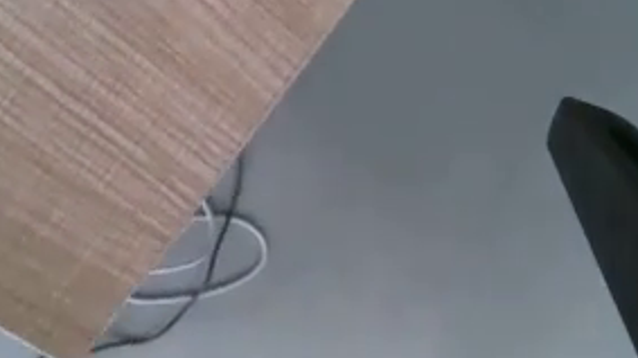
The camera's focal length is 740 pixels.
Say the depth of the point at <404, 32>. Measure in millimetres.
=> 1054 millimetres
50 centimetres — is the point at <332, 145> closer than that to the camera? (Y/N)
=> N
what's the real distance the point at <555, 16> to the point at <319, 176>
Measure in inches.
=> 15.5 inches
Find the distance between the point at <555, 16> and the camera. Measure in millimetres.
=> 1079 millimetres
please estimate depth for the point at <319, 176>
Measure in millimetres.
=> 1086 millimetres
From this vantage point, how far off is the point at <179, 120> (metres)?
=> 0.232 metres
